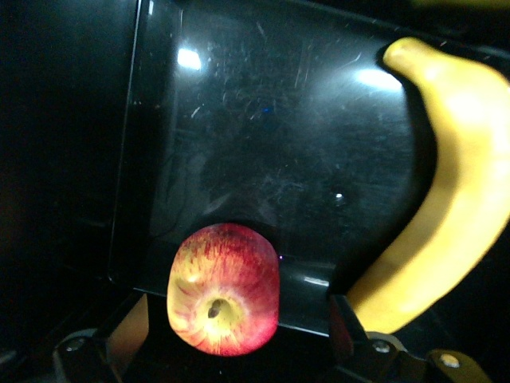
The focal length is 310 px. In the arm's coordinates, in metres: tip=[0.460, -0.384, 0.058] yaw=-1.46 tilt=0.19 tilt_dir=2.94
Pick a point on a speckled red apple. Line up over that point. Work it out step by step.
Speckled red apple: pixel (225, 290)
Spot straight below the gripper: (238, 311)
Gap right in the picture ≈ -0.005 m
Gap up in the picture ≈ 0.015 m
Picture right, in the arm's axes = (cos(yaw), sin(yaw)) = (cos(-1.46), sin(-1.46)) = (0.111, -0.994)
Picture up, in the arm's axes = (-sin(yaw), cos(yaw)) = (0.994, 0.111)
Move = gap right × picture right + gap up × picture up = -0.005 × (0.111, -0.994) + 0.015 × (0.994, 0.111) = (0.014, 0.007) m
New position = tip + move = (0.460, -0.384) + (0.014, 0.007) = (0.474, -0.377) m
Length of the move = √(0.014² + 0.007²) = 0.016 m
Lined up to begin with (within 0.02 m)? 0.016 < 0.02, so yes
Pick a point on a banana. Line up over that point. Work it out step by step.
Banana: pixel (454, 200)
Spot straight below the gripper: (238, 311)
Gap right in the picture ≈ 0.121 m
Gap up in the picture ≈ 0.053 m
Picture right, in the arm's axes = (cos(yaw), sin(yaw)) = (cos(-1.46), sin(-1.46)) = (0.111, -0.994)
Picture up, in the arm's axes = (-sin(yaw), cos(yaw)) = (0.994, 0.111)
Move = gap right × picture right + gap up × picture up = 0.121 × (0.111, -0.994) + 0.053 × (0.994, 0.111) = (0.066, -0.114) m
New position = tip + move = (0.460, -0.384) + (0.066, -0.114) = (0.526, -0.498) m
Length of the move = √(0.066² + (-0.114)²) = 0.132 m
Lined up to begin with (within 0.02 m)? 0.132 ≥ 0.02, so no
